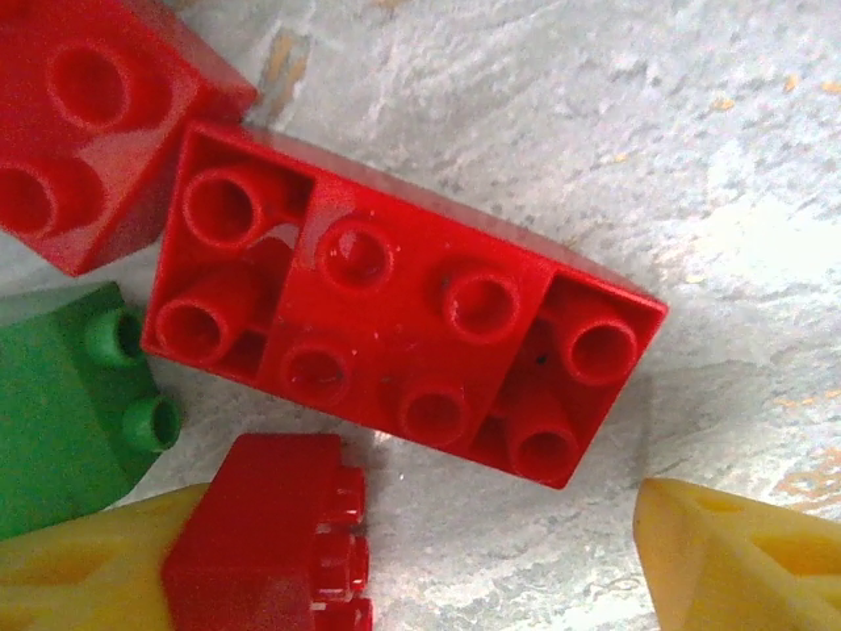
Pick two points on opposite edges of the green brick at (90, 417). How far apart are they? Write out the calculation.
Real size ≈ 3.5 cm
Edges: (90, 287), (90, 513)
Size in the image = 513 - 287 = 226 px
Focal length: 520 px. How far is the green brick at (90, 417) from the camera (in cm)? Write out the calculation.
Distance from the camera = focal length × real size / size in the image = 520 × 3.5 / 226 = 8.1 cm
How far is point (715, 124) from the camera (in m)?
0.08
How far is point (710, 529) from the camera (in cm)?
6.9
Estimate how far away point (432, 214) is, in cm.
6.0
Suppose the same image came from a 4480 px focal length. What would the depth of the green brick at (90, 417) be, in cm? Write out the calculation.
Distance from the camera = focal length × real size / size in the image = 4480 × 3.5 / 226 = 69.4 cm
